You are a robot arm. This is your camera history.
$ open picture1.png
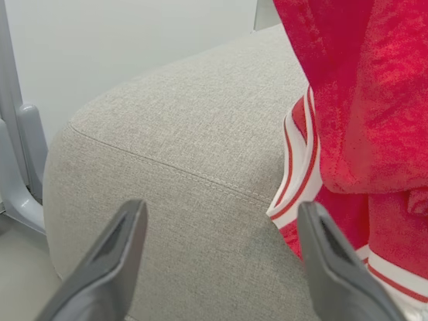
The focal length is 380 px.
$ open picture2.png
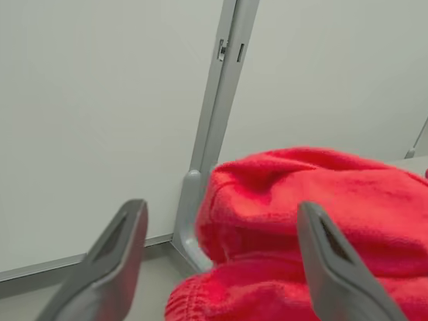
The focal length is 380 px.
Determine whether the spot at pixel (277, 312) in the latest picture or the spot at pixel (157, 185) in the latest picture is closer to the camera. the spot at pixel (277, 312) in the latest picture
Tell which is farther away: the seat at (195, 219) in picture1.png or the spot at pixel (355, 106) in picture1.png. the seat at (195, 219) in picture1.png
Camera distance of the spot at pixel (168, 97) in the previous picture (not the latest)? ~43.9 cm
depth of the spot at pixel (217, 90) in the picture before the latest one ~45.6 cm
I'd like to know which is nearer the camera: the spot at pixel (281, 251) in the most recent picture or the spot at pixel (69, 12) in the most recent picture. the spot at pixel (281, 251) in the most recent picture
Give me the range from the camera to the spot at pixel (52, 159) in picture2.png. ~59.0 cm
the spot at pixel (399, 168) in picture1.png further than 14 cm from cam yes
